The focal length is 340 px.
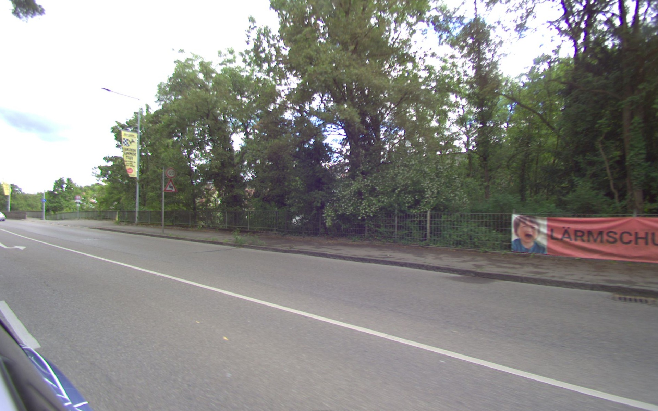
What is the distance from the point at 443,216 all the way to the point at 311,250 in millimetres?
5982

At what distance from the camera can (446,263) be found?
27.5 ft

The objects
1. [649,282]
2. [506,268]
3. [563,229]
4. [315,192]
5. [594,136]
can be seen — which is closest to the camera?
[649,282]

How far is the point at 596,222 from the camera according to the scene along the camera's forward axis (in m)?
8.16

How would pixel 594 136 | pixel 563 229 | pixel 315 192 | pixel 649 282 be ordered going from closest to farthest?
1. pixel 649 282
2. pixel 563 229
3. pixel 594 136
4. pixel 315 192

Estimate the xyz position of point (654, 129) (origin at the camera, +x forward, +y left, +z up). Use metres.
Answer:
(8.87, -8.59, 1.88)

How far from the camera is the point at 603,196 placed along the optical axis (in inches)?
349

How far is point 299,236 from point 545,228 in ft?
31.1

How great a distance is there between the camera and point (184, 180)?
996 inches

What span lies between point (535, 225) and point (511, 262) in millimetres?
1530

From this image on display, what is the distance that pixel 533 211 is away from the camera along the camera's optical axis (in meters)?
9.57

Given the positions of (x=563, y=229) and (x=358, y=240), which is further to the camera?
(x=358, y=240)

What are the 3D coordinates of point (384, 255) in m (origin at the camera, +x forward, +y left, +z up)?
(9.88, -1.73, -1.44)

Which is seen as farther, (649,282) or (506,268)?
(506,268)

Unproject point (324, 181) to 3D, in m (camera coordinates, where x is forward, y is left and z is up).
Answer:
(14.76, -0.03, 0.96)

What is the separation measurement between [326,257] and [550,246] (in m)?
5.99

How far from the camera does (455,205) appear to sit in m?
11.4

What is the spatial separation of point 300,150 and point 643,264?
12.3 meters

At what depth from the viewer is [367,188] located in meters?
12.8

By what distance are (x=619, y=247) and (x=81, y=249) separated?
17130 mm

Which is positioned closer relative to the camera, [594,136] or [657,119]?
[657,119]

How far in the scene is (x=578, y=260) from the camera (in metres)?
8.23

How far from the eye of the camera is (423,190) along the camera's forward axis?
12384 millimetres
